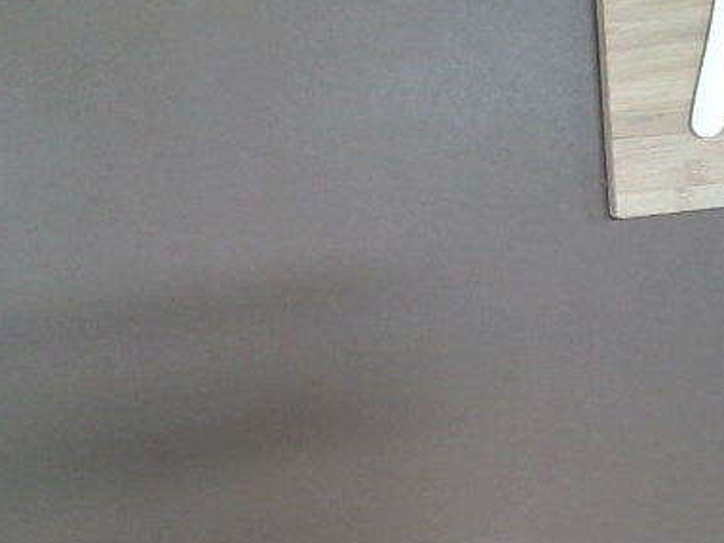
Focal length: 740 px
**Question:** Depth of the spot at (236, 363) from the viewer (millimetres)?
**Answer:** 551 millimetres

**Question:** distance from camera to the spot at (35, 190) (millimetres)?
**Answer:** 540 millimetres

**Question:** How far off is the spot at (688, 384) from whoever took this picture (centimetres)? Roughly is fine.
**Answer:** 54 centimetres

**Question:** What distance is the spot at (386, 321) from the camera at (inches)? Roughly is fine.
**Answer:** 21 inches

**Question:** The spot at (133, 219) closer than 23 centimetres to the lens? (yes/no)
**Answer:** no

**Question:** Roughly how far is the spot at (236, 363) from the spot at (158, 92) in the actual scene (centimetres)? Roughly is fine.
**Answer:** 20 centimetres

